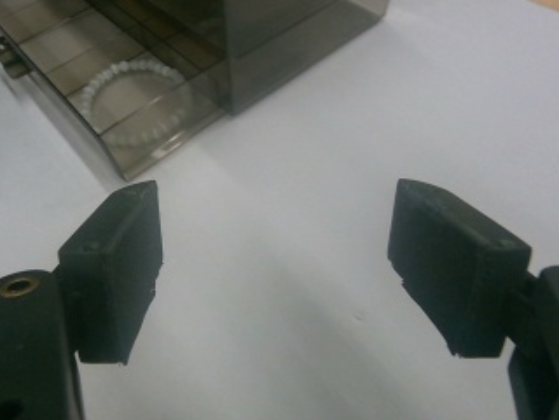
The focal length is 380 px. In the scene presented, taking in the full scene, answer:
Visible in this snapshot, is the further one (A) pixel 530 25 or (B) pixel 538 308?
(A) pixel 530 25

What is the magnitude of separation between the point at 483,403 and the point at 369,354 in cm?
4.0

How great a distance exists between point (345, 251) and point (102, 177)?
12.3 centimetres

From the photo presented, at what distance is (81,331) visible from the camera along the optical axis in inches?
2.72

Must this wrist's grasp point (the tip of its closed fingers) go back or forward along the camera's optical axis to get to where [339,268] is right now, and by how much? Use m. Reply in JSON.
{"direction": "forward", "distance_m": 0.049}

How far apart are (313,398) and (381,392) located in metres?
0.02

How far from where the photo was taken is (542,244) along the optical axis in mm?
171

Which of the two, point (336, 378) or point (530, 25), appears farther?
point (530, 25)

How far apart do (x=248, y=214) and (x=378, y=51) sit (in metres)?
0.14

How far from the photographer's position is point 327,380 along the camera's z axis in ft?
0.46

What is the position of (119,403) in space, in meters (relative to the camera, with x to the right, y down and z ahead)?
(-0.057, 0.069, 0.131)

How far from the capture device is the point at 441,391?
13.8cm

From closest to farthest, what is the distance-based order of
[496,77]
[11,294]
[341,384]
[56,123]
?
[11,294], [341,384], [56,123], [496,77]

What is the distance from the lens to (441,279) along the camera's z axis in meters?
0.08

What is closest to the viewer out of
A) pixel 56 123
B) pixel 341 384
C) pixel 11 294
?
pixel 11 294

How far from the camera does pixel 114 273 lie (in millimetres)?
69

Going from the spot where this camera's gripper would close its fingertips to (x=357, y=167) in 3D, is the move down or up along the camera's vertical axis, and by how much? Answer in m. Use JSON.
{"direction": "up", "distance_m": 0.028}

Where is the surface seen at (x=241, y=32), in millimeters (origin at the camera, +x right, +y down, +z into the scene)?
(-17, -80, 170)

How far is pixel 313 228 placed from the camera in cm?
17.2

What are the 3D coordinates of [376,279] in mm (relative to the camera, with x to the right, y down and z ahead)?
(40, 28, 160)

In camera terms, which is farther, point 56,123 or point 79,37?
point 79,37

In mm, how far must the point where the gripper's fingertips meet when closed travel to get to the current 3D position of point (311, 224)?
62

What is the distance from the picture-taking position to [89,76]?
223 millimetres

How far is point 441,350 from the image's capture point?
0.15m

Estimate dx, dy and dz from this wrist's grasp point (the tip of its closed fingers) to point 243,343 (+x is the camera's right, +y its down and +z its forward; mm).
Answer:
(-14, 45, 31)

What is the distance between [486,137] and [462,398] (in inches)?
5.13

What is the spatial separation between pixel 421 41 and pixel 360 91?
2.61 inches
